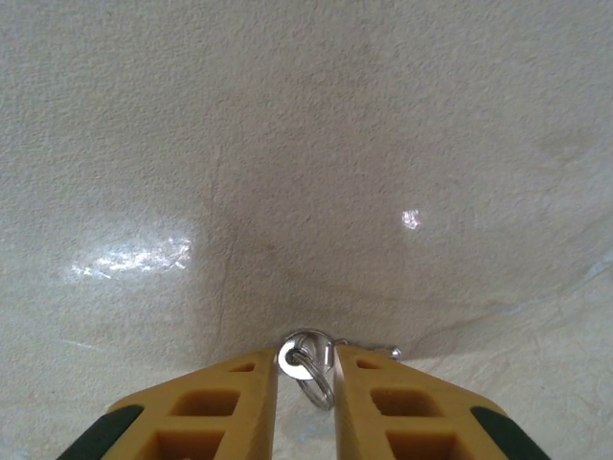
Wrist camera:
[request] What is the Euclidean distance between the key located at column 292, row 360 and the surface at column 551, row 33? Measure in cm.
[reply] 8.6
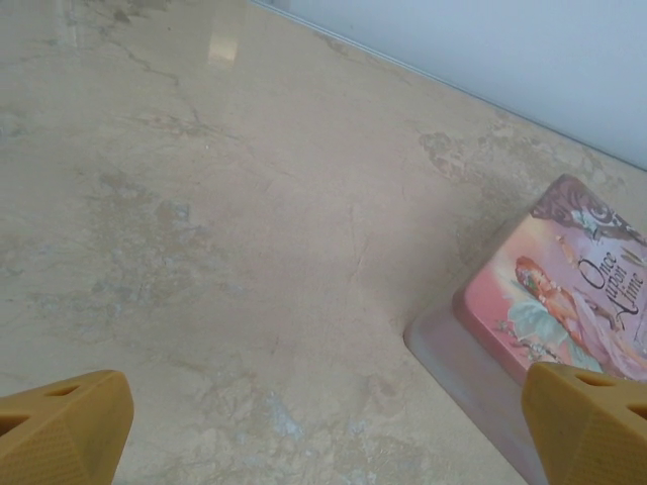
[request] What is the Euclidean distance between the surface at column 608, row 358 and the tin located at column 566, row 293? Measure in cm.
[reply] 5.1
